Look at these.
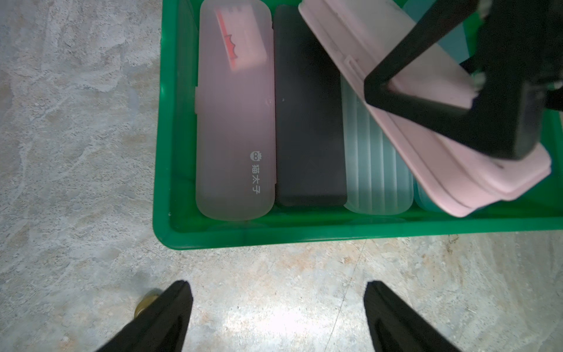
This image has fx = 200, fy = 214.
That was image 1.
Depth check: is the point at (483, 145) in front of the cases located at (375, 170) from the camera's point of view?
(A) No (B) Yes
B

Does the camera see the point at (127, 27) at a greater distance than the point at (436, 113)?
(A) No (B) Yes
B

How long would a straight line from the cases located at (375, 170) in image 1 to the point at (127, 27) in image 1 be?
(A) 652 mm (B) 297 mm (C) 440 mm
B

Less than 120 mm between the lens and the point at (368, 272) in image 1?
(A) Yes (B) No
B

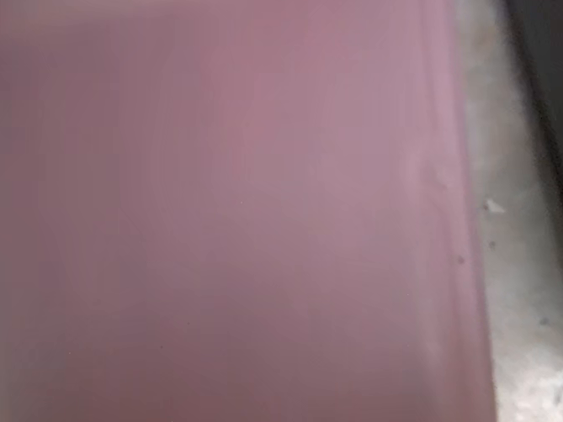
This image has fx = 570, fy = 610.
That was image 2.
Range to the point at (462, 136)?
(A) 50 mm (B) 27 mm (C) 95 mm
C

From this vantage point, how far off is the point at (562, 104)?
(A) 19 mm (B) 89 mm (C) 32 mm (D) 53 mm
B

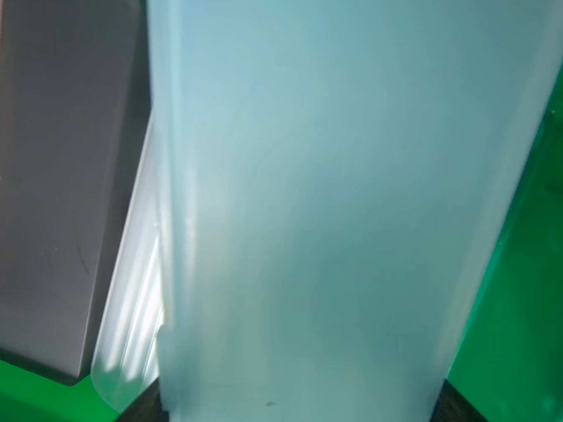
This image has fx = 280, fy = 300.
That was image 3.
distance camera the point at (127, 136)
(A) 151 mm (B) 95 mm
A

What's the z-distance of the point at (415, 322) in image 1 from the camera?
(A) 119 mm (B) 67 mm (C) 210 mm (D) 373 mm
B

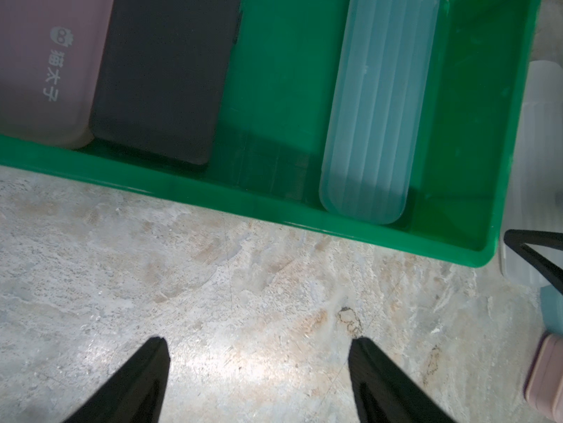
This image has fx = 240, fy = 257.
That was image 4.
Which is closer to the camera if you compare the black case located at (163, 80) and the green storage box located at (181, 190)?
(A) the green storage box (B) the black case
A

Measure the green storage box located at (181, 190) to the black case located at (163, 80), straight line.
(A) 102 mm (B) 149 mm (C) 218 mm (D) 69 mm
D

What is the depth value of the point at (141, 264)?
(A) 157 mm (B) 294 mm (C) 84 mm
A

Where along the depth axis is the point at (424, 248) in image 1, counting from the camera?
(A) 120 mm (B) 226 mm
B

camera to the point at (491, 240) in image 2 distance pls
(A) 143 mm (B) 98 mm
B

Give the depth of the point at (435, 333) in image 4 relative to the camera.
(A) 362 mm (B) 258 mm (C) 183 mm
B

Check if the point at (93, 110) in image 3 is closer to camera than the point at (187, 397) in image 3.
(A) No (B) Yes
A

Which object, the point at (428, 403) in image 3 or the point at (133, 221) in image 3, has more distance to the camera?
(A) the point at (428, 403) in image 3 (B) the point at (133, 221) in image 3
B

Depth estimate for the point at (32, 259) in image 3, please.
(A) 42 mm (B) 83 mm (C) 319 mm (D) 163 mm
D

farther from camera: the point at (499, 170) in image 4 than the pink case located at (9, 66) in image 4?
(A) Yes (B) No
A

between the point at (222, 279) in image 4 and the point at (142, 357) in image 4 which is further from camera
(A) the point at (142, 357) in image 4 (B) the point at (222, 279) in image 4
B

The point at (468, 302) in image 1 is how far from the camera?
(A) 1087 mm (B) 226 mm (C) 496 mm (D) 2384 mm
B

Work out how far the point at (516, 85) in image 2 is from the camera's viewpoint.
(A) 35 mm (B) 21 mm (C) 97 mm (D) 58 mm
C

